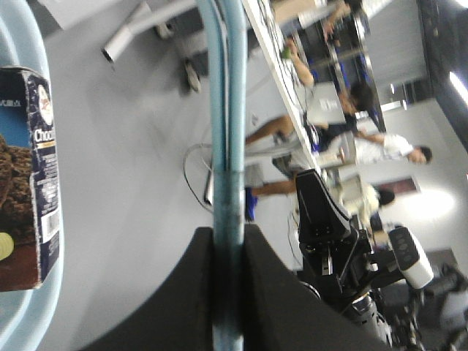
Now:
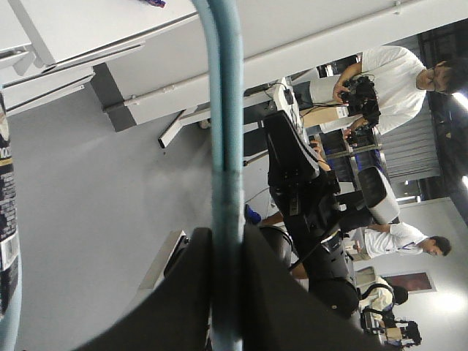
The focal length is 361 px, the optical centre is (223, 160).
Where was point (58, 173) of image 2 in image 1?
out of view
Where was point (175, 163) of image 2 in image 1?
[129, 81]
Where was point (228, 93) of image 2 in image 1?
moved
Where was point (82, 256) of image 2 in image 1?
hidden
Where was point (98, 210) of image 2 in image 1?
hidden
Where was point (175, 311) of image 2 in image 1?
on the gripper
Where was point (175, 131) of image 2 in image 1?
[124, 40]
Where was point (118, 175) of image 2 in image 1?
[51, 96]
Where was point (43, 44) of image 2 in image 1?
out of view
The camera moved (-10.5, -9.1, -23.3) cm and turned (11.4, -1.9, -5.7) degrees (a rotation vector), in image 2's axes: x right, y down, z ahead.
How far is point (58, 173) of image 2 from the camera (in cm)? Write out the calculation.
Match in image 1: out of view, so can't triangulate
Estimated depth ~ 132.6 cm
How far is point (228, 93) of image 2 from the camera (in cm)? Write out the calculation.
Match in image 1: it moved, so can't triangulate
Estimated depth ~ 9.6 cm
